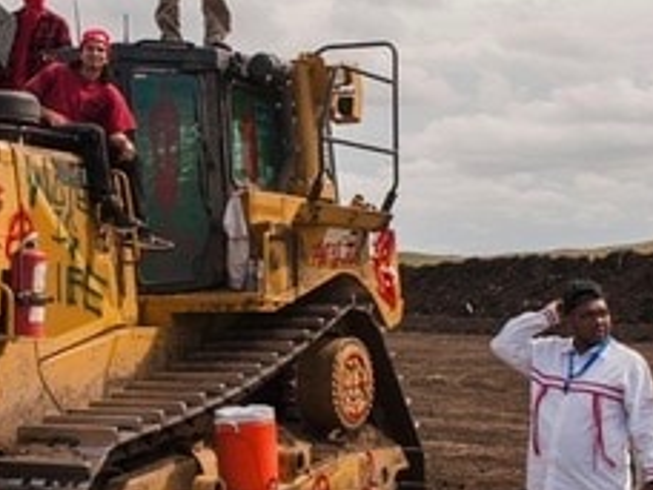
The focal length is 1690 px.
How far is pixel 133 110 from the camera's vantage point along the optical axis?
9.49 meters

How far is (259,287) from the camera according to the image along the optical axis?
9.16 metres

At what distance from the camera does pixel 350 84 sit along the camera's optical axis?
33.3ft

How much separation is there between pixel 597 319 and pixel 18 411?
2.55 meters

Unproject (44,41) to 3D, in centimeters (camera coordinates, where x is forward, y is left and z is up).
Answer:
(971, 161, 116)

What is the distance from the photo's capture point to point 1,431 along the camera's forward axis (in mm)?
7355

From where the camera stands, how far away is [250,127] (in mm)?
9927

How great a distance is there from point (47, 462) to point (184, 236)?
106 inches

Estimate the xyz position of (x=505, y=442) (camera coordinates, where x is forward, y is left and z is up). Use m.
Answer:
(15.64, -1.66, -1.83)

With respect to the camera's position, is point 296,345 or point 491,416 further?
point 491,416

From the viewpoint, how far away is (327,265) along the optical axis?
10.0m

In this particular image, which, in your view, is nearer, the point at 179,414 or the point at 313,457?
the point at 179,414

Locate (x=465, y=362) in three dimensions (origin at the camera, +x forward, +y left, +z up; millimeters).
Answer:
(25913, -2137, -1805)

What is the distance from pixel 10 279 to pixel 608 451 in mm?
2689

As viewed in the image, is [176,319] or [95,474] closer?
[95,474]

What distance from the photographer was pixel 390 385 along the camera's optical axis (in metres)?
10.5

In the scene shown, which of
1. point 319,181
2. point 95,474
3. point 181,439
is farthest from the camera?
point 319,181

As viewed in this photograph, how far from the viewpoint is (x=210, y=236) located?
9.38m

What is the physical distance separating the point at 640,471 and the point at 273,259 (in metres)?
2.94

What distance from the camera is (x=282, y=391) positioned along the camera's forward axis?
31.9 ft

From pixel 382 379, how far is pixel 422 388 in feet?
36.2

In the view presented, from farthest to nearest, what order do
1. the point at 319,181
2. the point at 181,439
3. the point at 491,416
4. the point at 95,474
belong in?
the point at 491,416
the point at 319,181
the point at 181,439
the point at 95,474

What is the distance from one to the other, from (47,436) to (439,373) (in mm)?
16597
